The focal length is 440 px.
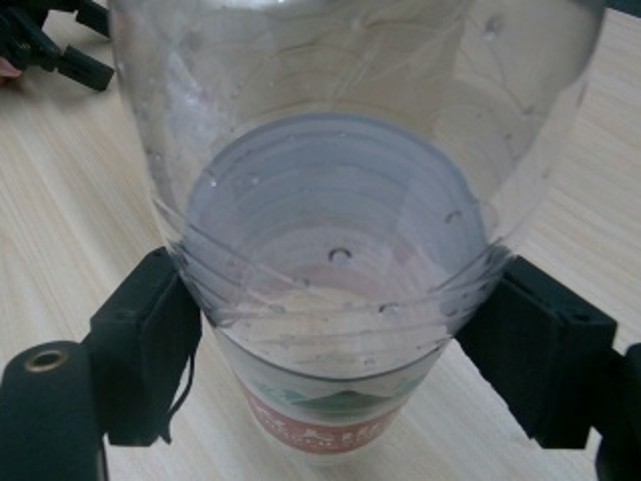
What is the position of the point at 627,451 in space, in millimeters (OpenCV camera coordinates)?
(45, 31, 67)

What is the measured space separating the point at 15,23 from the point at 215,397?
1.047ft

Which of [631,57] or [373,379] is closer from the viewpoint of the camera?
[373,379]

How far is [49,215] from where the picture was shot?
0.28m

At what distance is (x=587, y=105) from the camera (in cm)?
33.8

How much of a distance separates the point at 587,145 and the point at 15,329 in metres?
0.38

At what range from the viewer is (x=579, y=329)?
0.07 m

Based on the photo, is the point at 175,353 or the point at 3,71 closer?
the point at 175,353

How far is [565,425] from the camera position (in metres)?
0.08

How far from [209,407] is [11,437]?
0.17m

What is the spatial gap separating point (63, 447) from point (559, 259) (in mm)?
267

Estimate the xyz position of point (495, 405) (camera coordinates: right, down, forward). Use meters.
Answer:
(0.082, 0.077, 0.209)

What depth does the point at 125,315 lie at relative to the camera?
6.8 centimetres

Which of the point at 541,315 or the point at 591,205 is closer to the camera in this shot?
the point at 541,315

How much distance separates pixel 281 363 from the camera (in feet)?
0.24

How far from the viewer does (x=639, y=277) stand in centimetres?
24.9

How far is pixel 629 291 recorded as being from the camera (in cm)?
24.4

